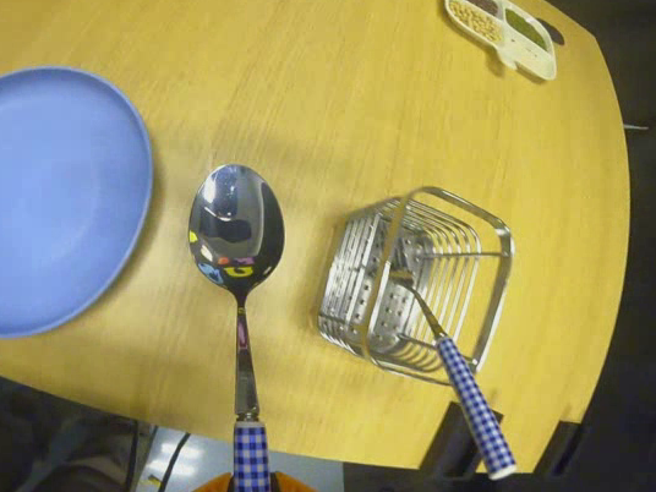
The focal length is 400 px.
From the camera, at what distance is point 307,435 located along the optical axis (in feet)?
0.882

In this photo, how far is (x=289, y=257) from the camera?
0.272 meters

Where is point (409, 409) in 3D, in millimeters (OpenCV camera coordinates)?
(72, 148, 299)

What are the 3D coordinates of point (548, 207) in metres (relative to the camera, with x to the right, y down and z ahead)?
(0.222, -0.055, 0.360)

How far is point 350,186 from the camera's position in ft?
0.954

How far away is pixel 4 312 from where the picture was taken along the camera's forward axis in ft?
0.638

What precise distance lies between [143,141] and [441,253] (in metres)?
0.227

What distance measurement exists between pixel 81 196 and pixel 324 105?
188 millimetres

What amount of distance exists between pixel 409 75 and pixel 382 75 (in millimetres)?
27

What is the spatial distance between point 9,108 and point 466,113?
36.6cm

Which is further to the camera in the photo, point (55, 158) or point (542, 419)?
point (542, 419)

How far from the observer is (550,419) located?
14.18 inches

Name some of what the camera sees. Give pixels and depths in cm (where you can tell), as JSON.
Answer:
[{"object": "plate", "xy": [21, 202], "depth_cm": 21.2}, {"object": "spoon", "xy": [238, 231]}, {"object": "fork", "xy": [458, 380], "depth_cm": 18.2}, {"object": "divided snack tray", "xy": [502, 26]}, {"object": "wire holder", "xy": [426, 277]}]

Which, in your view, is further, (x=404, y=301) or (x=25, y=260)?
(x=404, y=301)

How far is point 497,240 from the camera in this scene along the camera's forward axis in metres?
0.333

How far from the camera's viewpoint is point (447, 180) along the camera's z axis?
319mm

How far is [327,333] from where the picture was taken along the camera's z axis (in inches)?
10.47
